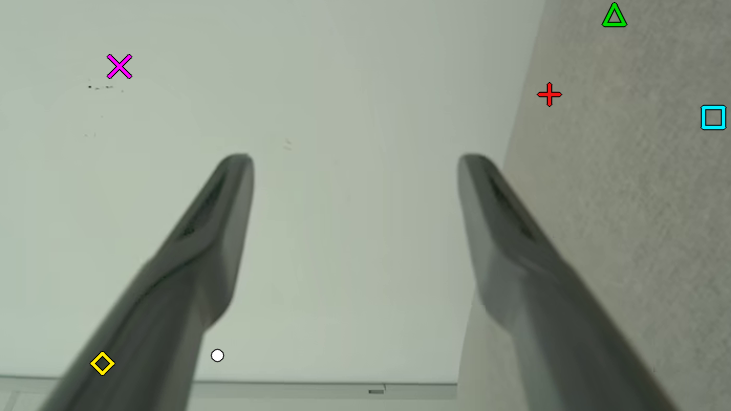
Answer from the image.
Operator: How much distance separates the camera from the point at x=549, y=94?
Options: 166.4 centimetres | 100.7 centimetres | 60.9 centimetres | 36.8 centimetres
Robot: 36.8 centimetres
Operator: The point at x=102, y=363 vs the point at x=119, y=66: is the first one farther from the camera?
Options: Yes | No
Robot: No
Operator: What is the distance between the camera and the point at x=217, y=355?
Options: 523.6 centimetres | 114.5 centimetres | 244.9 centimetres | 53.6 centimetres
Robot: 114.5 centimetres
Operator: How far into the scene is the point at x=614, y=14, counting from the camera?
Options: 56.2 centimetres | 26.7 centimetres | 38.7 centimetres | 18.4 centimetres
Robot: 26.7 centimetres
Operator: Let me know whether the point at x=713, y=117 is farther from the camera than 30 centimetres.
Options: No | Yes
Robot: No
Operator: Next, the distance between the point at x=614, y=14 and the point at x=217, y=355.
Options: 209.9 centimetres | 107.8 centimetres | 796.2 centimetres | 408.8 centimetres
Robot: 107.8 centimetres
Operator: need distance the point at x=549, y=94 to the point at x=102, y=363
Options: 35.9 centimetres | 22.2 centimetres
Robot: 35.9 centimetres
